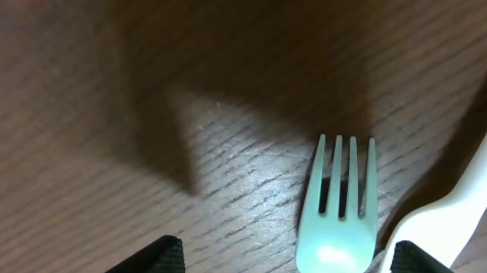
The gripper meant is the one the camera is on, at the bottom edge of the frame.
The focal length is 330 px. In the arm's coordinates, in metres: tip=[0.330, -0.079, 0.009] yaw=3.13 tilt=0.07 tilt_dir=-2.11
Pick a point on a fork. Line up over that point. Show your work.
Fork: pixel (337, 237)
Where the gripper would land: (283, 220)
Error right in the image ≈ 0.017 m
Error up in the image ≈ 0.003 m
Image right, in the arm's axes = (cos(yaw), sin(yaw)) = (cos(3.13), sin(3.13)) = (-1.000, 0.012)
Image up, in the arm's axes = (-sin(yaw), cos(yaw)) = (-0.012, -1.000)
Move = error right × image right + error up × image up = 0.017 × (-1.000, 0.012) + 0.003 × (-0.012, -1.000) = (-0.017, -0.003) m
Target = tip + move = (0.330, -0.079) + (-0.017, -0.003) = (0.313, -0.082) m
Distance to move = √((-0.017)² + (-0.003)²) = 0.017 m
Lined up already (within 0.02 m)? 0.017 < 0.02, so yes
